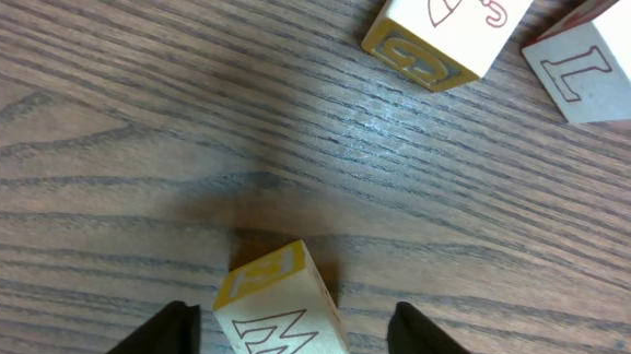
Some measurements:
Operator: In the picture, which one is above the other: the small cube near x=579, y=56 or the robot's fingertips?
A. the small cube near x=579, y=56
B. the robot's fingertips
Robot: A
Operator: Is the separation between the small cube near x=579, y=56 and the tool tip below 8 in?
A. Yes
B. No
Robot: A
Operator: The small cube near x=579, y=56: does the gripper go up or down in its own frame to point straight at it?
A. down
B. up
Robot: B
